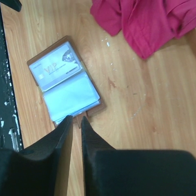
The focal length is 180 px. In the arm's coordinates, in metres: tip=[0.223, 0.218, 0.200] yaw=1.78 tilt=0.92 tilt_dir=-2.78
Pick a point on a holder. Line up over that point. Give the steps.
Holder: at (65, 85)
Going straight down, the gripper lands at: (98, 111)
Offset right in the image ~ -0.063 m
Offset up in the image ~ 0.047 m
Image right, in the arm's axes = (cos(yaw), sin(yaw)) = (cos(1.78), sin(1.78)) = (-0.208, 0.978)
Image up, in the arm's axes = (-sin(yaw), cos(yaw)) = (-0.978, -0.208)
Move = offset right * image right + offset up * image up = -0.063 * (-0.208, 0.978) + 0.047 * (-0.978, -0.208) = (-0.033, -0.071) m
New position = tip + move = (0.223, 0.218) + (-0.033, -0.071) = (0.190, 0.147) m
Distance to move = sqrt((-0.033)**2 + (-0.071)**2) = 0.078 m
Lined up to begin with (within 0.02 m)? 0.078 >= 0.02, so no
